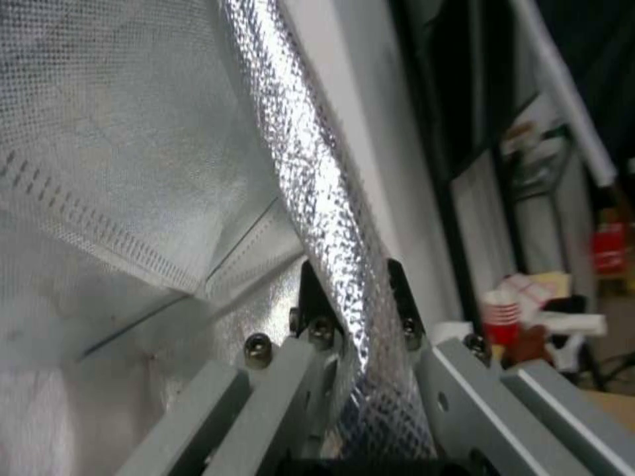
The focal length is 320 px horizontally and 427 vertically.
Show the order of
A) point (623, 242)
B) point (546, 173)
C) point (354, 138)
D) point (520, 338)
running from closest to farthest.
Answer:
point (354, 138), point (520, 338), point (546, 173), point (623, 242)

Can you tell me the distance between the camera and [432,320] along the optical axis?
895 mm

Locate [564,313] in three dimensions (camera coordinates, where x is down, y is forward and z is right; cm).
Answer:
(18.4, 105.5, 82.1)

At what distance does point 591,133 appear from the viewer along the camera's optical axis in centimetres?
89.8

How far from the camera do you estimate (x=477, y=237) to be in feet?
3.556

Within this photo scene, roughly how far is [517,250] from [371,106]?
886 mm

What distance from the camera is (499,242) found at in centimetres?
120.0

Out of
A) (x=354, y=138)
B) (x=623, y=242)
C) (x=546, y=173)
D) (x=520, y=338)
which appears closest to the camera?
(x=354, y=138)

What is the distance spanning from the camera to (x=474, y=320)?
892 mm

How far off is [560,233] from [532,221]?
0.320 m

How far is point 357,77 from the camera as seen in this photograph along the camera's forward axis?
0.767m

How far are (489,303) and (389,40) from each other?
74.3cm

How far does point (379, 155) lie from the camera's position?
2.639 feet

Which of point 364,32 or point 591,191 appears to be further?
point 591,191

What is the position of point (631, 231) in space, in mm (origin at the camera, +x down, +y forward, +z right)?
(-43, 1994, 1971)

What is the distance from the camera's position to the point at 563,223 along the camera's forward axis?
171.8cm

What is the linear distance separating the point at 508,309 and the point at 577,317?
0.624ft

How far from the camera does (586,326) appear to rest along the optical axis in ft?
3.138

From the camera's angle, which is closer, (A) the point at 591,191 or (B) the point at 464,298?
(B) the point at 464,298

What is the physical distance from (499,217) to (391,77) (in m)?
0.668

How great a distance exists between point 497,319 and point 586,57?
631mm

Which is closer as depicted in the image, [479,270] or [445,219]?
[445,219]

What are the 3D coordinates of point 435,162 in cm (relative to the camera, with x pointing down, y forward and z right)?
(-14.3, 79.6, 29.3)
